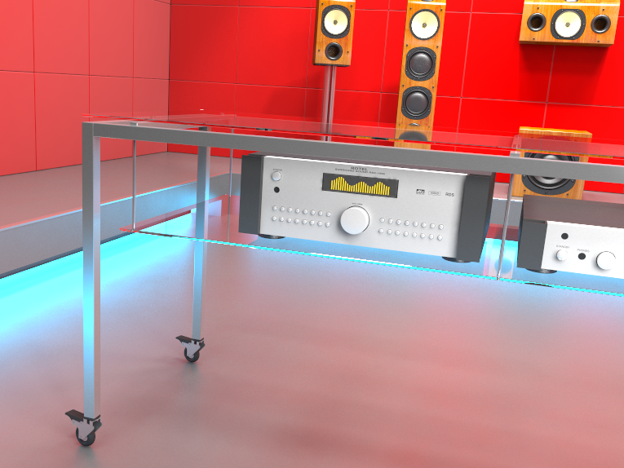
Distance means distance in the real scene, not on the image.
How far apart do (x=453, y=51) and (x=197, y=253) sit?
3089 mm

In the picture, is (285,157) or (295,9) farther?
(295,9)

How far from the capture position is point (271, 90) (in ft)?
16.0

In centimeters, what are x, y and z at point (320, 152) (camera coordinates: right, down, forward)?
(1, -14, 123)

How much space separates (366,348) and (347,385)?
30cm

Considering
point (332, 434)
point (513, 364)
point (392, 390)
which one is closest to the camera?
point (332, 434)

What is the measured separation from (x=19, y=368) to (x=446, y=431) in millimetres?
1100

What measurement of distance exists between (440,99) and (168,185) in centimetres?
192

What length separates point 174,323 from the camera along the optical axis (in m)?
2.30

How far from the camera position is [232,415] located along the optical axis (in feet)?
5.53

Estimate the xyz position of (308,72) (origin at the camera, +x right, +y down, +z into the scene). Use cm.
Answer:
(-2, -106, 478)

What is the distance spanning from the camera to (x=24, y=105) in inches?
141

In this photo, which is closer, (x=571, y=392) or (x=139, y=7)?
(x=571, y=392)

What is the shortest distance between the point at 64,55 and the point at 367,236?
312 centimetres

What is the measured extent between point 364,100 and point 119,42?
157 centimetres

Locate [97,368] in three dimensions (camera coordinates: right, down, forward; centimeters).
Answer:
(-44, 27, 144)

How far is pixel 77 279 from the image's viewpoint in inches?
107

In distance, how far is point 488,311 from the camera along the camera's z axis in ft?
8.77

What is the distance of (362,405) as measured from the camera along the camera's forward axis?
180cm

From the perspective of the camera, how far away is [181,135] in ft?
4.23

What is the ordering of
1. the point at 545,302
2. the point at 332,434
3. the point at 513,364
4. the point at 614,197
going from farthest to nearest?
the point at 614,197 → the point at 545,302 → the point at 513,364 → the point at 332,434

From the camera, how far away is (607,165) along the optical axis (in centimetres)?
111
